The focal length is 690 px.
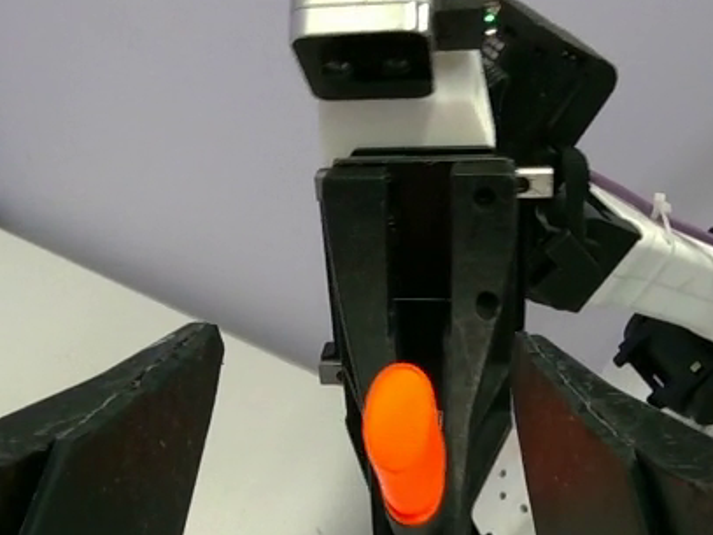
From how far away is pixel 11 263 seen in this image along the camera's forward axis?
901mm

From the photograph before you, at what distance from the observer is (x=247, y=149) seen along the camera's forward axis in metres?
0.832

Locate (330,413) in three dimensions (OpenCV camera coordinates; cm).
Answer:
(-3.2, 18.1, 86.2)

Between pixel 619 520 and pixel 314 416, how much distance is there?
31.28 inches

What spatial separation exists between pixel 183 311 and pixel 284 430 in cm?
26.2

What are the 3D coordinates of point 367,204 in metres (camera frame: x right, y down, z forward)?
(0.004, -0.020, 0.218)

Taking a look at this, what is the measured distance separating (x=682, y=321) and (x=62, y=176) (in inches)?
31.21

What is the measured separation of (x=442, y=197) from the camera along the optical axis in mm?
227

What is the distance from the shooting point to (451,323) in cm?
21.5

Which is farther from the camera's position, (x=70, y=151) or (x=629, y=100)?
(x=70, y=151)

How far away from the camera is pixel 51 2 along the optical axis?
31.91 inches

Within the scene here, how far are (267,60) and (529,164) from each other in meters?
0.535

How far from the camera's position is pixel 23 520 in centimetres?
7.5

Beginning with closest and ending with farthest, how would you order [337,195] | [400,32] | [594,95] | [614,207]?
[400,32], [337,195], [594,95], [614,207]

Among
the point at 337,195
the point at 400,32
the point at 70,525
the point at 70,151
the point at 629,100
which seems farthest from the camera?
the point at 70,151

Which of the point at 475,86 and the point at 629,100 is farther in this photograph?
the point at 629,100

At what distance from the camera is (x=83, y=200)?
93.8 cm

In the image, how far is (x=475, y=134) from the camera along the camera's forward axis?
228 mm

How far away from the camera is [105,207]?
3.064 feet

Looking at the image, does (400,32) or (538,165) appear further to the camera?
(538,165)

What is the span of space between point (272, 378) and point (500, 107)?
0.653 metres

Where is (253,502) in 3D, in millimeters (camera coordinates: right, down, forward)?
(-108, 246, 725)

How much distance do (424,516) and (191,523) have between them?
1.904 ft
